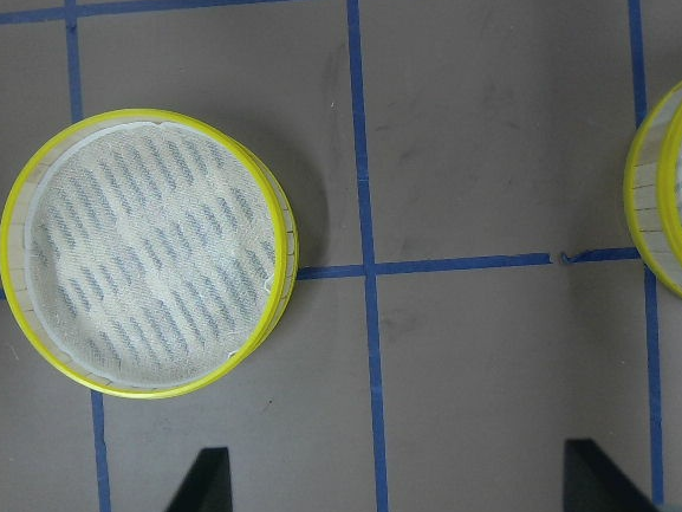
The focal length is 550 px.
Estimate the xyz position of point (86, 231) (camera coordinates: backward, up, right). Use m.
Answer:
(-0.450, 0.020, -0.207)

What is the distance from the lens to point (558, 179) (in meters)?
0.46

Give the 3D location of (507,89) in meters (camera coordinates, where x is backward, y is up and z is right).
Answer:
(-0.457, 0.141, 0.141)

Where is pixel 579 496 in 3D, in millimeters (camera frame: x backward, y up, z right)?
(-134, -60, 59)

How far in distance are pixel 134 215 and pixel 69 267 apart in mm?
68

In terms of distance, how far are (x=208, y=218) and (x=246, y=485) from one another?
235 mm

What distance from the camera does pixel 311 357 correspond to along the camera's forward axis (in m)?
0.47

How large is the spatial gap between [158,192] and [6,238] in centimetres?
11.6

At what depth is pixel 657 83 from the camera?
0.45m

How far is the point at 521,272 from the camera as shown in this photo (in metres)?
0.46

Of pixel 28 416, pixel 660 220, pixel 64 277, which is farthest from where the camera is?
pixel 28 416

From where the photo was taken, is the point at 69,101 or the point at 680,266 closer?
the point at 680,266

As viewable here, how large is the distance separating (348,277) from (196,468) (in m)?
0.34

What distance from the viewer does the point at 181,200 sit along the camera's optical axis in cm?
44.9

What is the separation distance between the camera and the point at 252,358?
477 mm

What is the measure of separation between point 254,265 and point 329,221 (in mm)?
74

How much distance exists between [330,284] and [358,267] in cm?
2.8

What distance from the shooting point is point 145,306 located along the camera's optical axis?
17.90 inches

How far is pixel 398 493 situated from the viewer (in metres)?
0.48

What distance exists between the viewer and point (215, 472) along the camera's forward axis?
0.13m

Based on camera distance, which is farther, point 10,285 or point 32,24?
point 32,24

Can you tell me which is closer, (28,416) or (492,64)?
(492,64)

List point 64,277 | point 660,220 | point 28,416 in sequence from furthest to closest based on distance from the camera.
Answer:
1. point 28,416
2. point 64,277
3. point 660,220
